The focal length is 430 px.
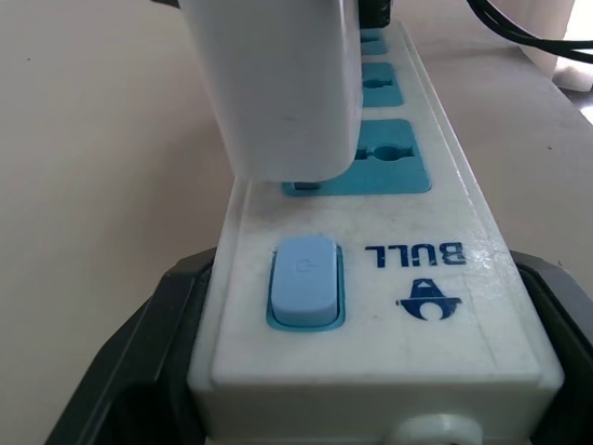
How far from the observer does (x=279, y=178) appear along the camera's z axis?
3.27 inches

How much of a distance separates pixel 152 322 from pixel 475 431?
0.054m

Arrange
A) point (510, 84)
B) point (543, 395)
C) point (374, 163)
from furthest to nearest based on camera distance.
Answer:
point (510, 84)
point (374, 163)
point (543, 395)

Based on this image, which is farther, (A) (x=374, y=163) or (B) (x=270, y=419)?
(A) (x=374, y=163)

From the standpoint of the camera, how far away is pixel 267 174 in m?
0.082

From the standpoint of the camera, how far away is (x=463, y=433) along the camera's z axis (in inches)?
2.50

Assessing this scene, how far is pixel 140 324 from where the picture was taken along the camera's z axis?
0.070 meters

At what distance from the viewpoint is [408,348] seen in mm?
64

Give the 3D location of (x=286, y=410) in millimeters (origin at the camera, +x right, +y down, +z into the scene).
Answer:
(-1, 29, 64)

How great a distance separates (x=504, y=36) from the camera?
0.754 ft

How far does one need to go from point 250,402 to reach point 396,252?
0.118 feet

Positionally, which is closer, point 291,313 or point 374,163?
point 291,313

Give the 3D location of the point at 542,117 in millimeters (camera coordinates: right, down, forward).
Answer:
(109, -47, 184)

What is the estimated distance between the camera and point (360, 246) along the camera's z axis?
0.258ft

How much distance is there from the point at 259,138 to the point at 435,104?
0.071 metres

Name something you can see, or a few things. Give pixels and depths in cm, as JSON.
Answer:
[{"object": "blue switch", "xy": [306, 282], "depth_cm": 7.0}, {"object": "white charger", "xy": [273, 71], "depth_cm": 6.4}]

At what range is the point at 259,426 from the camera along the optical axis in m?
0.067
